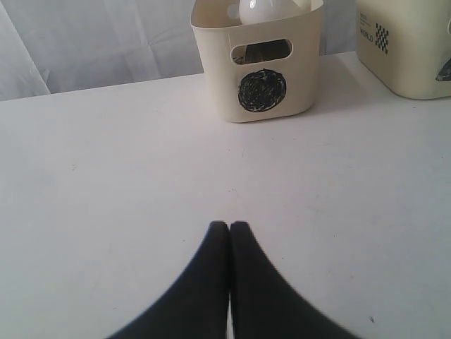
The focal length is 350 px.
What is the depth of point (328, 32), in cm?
71.2
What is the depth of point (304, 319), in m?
0.065
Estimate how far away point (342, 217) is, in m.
0.337
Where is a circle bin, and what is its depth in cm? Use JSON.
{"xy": [219, 78], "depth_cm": 46.6}
